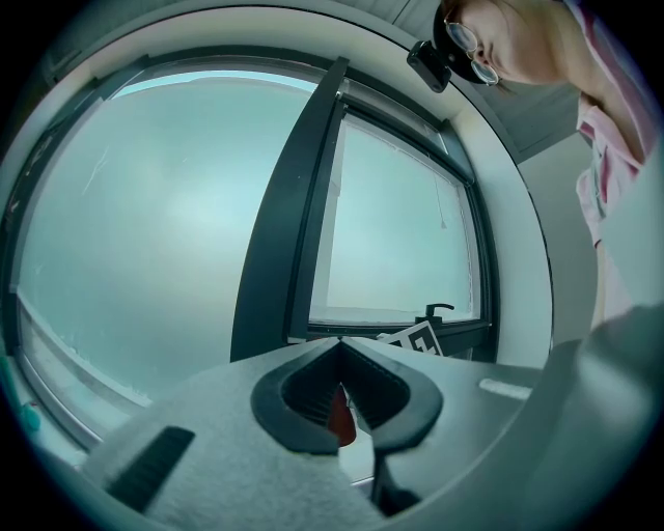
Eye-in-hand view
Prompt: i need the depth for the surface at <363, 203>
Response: Maybe 0.463 m.

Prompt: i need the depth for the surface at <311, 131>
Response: Maybe 0.313 m.

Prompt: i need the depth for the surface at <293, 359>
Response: Maybe 0.077 m.

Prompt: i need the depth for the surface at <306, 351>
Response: Maybe 0.088 m.

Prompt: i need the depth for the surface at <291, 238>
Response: Maybe 0.253 m.

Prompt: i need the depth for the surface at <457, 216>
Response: Maybe 0.674 m.

